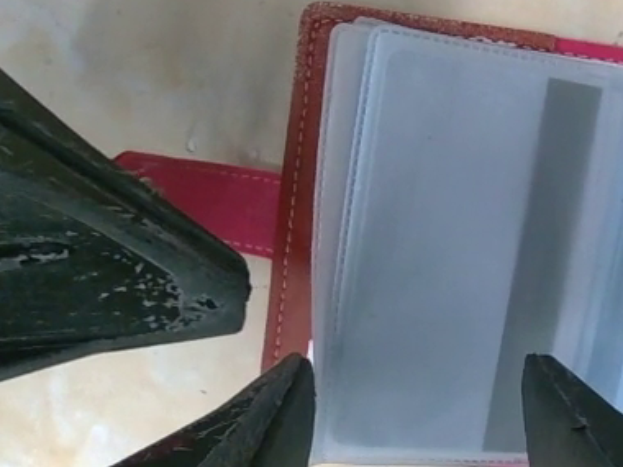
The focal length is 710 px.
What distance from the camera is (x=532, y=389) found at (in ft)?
0.424

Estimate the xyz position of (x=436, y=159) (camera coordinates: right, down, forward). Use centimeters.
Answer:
(2.8, -1.7, 15.8)

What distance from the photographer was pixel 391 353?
0.536 ft

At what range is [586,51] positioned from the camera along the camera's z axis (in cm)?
15.5

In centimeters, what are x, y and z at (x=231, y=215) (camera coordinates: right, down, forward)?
(-1.9, -0.4, 18.5)

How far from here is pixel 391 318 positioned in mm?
162

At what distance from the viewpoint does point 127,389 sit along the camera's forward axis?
20.1cm

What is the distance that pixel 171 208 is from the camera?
0.460 feet

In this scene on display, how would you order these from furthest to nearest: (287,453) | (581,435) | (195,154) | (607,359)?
(195,154) > (607,359) > (287,453) > (581,435)

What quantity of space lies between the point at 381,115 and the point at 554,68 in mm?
41

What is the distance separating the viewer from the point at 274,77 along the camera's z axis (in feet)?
0.585

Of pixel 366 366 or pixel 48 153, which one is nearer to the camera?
pixel 48 153

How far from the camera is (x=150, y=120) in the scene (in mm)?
189

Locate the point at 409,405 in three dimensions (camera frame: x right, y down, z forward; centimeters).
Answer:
(2.3, 4.1, 16.5)

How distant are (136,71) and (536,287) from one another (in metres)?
0.112

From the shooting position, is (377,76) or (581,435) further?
(377,76)

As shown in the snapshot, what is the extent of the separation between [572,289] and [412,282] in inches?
1.48

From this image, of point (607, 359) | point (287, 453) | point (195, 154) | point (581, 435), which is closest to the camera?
point (581, 435)

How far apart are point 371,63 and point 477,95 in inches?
0.98

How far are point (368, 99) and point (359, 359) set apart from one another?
5.9 cm

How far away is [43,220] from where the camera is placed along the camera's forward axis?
124 mm

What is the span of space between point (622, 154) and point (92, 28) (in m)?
0.133

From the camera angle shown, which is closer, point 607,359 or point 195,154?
point 607,359
